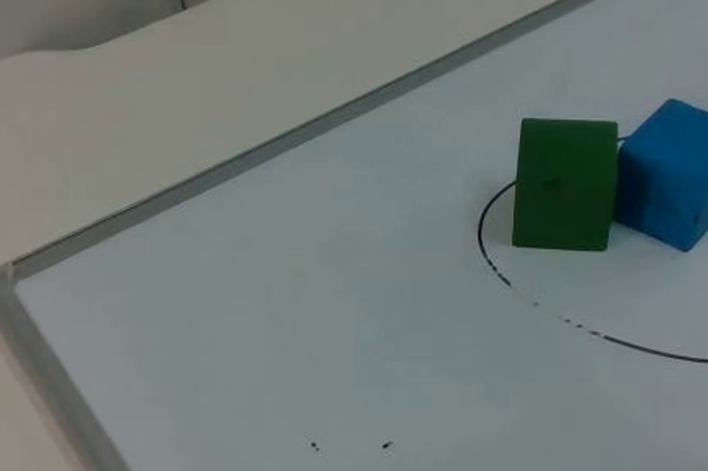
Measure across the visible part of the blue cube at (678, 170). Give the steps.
True size ≈ 6.8 cm
Edge pixels: (653, 235), (703, 110)
Size in pixels = sqrt((703 - 653)^2 + (235 - 110)^2) = 135 px
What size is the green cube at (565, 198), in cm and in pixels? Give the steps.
True size ≈ 6.5 cm
Edge pixels: (562, 247), (570, 121)
Size in pixels = sqrt((570 - 562)^2 + (247 - 121)^2) = 126 px
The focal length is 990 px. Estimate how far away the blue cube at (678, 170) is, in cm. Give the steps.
Distance = focal length * true size / size in pixels = 990 * 6.8 / 135 = 49.9 cm
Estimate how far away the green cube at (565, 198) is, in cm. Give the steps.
Distance = focal length * true size / size in pixels = 990 * 6.5 / 126 = 51.1 cm
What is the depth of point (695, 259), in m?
0.53
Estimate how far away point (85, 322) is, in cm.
52.6
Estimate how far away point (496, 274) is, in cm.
52.8
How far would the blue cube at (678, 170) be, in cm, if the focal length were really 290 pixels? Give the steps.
Distance = focal length * true size / size in pixels = 290 * 6.8 / 135 = 14.6 cm
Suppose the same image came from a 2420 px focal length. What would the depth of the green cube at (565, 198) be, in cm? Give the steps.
Distance = focal length * true size / size in pixels = 2420 * 6.5 / 126 = 124.8 cm
